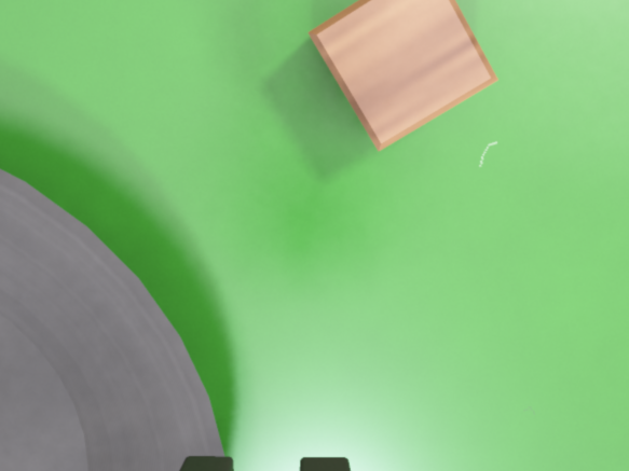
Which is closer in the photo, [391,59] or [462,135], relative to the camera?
[391,59]

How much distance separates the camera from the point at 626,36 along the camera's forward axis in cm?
16.0

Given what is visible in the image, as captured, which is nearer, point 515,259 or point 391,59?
point 391,59

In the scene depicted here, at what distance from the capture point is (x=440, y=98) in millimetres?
137

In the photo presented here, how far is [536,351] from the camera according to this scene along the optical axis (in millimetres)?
181

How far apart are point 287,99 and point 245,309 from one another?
56 millimetres

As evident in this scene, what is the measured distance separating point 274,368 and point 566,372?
0.08 metres

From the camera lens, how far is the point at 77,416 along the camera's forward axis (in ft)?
0.60

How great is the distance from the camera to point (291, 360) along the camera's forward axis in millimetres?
183

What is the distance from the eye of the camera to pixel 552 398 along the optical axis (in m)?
0.18

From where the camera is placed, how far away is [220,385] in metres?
0.19

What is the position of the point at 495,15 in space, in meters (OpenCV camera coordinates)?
(0.042, -0.052, 0.159)

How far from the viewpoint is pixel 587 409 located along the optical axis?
0.18 m

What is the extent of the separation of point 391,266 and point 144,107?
7.3 cm

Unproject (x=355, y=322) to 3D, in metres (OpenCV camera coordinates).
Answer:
(0.011, 0.023, 0.180)

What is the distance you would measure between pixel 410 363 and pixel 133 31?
0.360 feet

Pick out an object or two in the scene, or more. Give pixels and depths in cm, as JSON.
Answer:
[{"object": "cube", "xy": [404, 54], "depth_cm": 13.5}]
